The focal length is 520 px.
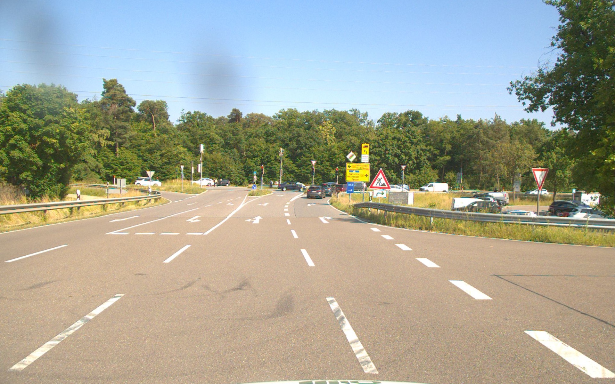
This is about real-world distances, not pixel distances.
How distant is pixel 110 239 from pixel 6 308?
28.7 feet

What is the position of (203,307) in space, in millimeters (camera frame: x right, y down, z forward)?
(-1393, 1444, 6589)

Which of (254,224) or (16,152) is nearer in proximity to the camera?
(254,224)

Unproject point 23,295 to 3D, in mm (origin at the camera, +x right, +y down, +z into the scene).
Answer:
(-4048, 1421, 7252)

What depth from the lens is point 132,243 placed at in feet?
45.1

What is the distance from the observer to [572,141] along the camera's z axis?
62.3ft

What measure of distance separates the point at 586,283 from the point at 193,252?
26.6ft

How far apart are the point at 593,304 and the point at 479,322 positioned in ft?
6.87

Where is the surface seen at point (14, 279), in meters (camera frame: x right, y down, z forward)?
(-4.83, 1.41, 8.38)

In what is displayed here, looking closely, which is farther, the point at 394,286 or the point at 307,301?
the point at 394,286

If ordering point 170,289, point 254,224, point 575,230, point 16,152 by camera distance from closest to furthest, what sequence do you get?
point 170,289
point 575,230
point 254,224
point 16,152

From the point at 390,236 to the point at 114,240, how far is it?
27.7ft

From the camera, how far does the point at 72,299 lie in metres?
7.07

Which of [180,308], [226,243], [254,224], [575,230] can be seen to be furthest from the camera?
[254,224]

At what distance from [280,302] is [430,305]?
199 centimetres

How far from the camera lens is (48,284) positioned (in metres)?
8.01

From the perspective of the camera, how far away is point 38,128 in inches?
1548

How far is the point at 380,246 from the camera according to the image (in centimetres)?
1382

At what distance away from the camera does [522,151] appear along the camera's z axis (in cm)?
7681

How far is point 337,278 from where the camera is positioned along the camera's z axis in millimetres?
8888

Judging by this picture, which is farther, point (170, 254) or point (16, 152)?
point (16, 152)

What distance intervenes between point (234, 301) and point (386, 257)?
546cm

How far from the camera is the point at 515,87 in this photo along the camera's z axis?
20.7 metres
